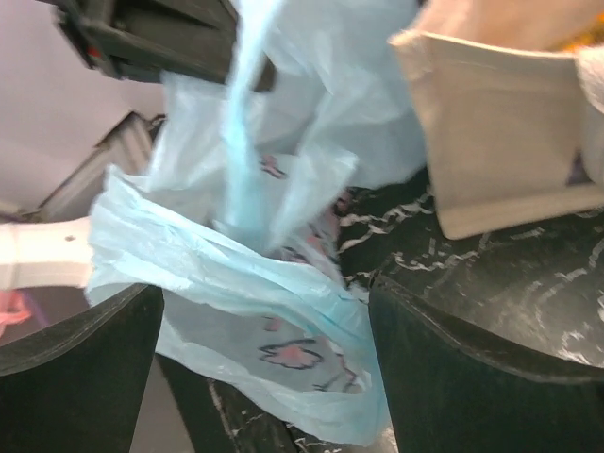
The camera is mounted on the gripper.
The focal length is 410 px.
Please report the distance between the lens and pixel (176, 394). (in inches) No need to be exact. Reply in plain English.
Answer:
From the viewpoint of this photo, pixel (176, 394) is 20 in away.
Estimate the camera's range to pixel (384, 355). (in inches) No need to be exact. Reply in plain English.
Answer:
Looking through the camera, pixel (384, 355) is about 5 in away.
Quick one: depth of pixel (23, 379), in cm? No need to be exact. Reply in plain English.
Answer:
Looking through the camera, pixel (23, 379) is about 6 cm away.
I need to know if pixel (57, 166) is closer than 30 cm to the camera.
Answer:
No
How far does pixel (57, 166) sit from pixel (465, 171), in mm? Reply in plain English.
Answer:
The distance from pixel (465, 171) to pixel (57, 166) is 675 mm.
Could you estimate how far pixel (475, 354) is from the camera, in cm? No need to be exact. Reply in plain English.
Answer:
Measured from the camera, pixel (475, 354) is 8 cm away.
